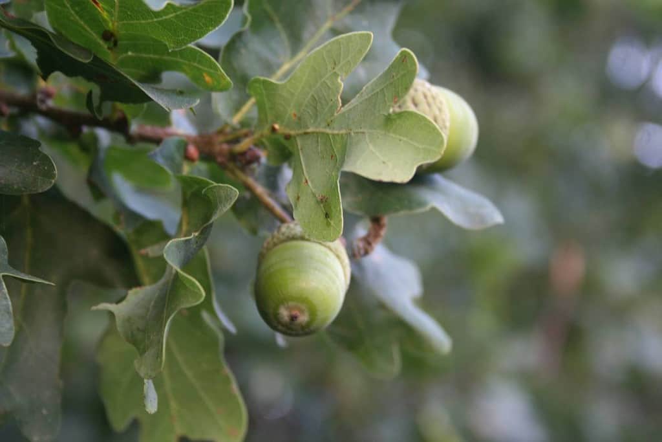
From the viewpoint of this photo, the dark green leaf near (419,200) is 22 cm away.
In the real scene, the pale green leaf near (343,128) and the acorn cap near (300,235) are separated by 2 cm, point to point.
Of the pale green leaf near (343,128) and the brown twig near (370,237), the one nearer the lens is the pale green leaf.
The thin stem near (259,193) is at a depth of 22 cm.
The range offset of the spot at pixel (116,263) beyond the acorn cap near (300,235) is 4 cm.
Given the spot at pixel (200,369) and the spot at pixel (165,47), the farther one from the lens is the spot at pixel (200,369).
